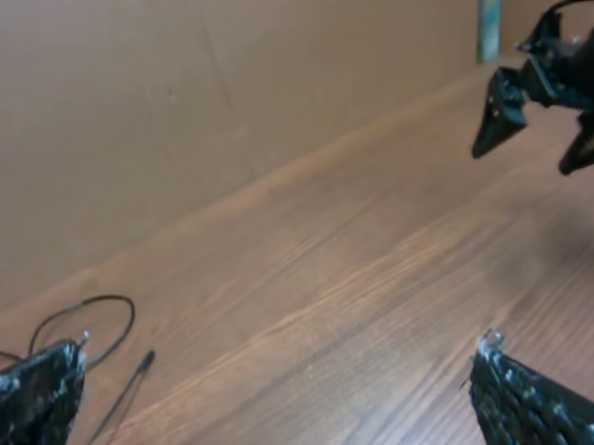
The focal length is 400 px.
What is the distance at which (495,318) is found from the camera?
457 millimetres

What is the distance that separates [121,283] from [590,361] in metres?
0.65

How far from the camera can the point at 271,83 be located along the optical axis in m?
0.80

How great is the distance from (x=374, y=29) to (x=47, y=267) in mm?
811

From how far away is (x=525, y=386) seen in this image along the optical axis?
76 millimetres

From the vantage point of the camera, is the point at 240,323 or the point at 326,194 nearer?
the point at 240,323

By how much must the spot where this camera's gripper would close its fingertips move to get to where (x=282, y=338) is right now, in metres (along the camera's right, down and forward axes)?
(-0.014, 0.111, 0.407)

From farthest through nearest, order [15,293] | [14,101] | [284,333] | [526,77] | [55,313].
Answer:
[15,293] → [55,313] → [14,101] → [284,333] → [526,77]

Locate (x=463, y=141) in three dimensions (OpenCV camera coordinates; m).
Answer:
(0.319, -0.155, 0.781)

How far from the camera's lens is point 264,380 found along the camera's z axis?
0.46 meters

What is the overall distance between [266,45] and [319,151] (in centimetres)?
24.8

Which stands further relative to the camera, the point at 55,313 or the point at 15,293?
the point at 15,293

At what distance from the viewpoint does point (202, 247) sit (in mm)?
700

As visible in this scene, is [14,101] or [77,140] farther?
[77,140]

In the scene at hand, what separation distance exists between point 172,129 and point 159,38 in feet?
0.50

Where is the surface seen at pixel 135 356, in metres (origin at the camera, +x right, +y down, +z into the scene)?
(-0.218, 0.182, 0.533)

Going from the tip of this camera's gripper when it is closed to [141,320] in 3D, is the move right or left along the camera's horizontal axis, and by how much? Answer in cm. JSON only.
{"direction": "left", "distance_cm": 22.6}

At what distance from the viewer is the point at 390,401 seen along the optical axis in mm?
408

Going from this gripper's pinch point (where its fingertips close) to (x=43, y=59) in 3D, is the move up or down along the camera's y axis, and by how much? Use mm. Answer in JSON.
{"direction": "up", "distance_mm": 282}

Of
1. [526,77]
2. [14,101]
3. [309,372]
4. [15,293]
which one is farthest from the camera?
[15,293]

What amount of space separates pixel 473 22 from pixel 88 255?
103.3cm

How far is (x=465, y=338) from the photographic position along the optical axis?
0.45 m

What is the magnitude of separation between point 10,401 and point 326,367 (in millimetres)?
418

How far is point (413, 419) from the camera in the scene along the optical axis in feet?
1.27

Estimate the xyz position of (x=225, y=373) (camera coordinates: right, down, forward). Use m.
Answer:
(-0.086, 0.182, 0.478)

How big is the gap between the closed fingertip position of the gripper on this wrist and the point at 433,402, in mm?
362

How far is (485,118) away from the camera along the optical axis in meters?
0.41
